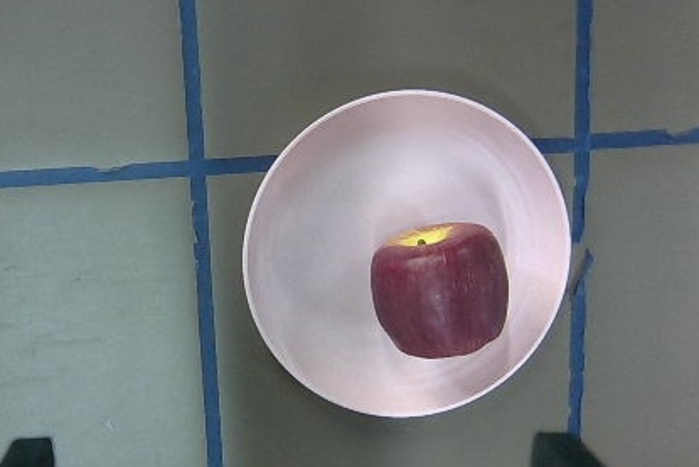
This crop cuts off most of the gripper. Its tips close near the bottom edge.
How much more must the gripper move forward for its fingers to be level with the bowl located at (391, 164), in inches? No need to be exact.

For the fingertips to be even with the bowl located at (391, 164), the arm must advance 13 inches.

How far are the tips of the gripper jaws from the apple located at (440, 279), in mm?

The apple located at (440, 279) sits 279 millimeters from the gripper's fingertips.

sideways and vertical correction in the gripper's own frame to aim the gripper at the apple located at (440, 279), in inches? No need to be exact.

To line the gripper up with the apple located at (440, 279) in its own frame, it should move 4 inches right and 1 inch down.

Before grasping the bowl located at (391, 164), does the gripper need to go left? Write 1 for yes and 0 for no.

0

